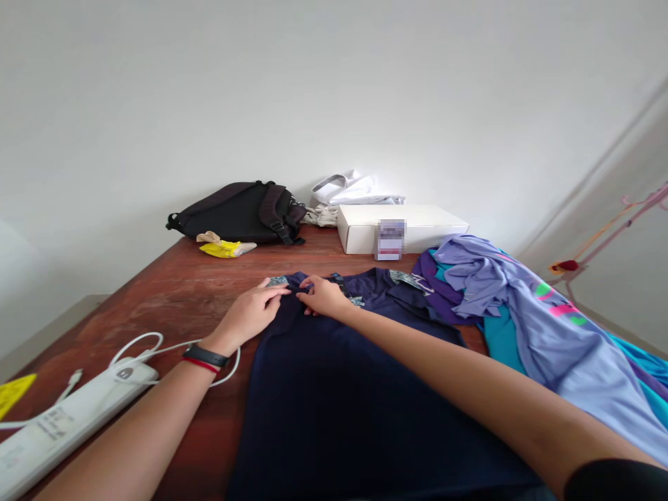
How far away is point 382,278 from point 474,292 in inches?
7.38

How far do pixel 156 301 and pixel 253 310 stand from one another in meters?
0.28

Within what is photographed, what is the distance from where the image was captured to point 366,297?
0.47 m

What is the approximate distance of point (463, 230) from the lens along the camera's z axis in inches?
24.52

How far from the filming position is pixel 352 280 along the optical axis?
532 mm

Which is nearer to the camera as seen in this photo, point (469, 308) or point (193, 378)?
point (193, 378)

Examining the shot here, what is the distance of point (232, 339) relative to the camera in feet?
1.02

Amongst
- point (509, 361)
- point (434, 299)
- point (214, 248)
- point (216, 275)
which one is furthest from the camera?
point (214, 248)

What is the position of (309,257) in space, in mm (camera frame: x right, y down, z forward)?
(-71, 26, 627)

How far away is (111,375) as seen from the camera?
0.936 feet

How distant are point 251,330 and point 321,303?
12.3 centimetres

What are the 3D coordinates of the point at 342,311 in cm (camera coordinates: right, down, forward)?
(1.4, 12.9, 34.8)

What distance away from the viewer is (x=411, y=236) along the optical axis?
58.0 cm

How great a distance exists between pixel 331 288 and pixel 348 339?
0.12 m

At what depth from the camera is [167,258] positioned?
2.015ft

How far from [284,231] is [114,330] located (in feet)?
1.48

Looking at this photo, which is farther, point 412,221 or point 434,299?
point 412,221

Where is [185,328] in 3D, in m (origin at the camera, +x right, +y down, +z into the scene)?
(-0.280, 0.195, 0.395)

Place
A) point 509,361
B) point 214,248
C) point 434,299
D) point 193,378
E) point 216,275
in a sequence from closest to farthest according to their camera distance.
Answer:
point 193,378 < point 509,361 < point 434,299 < point 216,275 < point 214,248

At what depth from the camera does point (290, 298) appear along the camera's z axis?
1.455 ft

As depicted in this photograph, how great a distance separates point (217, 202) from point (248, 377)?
68.6 centimetres

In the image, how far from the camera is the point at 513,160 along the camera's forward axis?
1.14m

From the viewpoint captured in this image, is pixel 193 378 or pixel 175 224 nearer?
pixel 193 378
